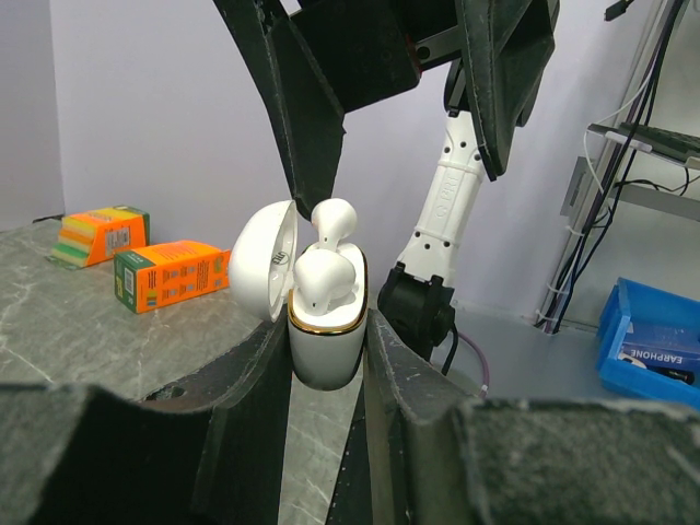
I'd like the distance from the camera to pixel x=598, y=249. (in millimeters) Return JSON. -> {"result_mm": 762}
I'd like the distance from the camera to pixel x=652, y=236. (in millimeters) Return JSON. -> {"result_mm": 737}
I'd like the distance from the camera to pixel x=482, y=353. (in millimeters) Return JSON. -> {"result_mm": 659}
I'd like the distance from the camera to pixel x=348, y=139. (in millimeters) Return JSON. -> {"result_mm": 754}
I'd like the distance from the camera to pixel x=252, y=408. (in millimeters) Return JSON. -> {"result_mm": 79}
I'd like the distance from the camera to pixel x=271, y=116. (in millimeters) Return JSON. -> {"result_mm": 158}
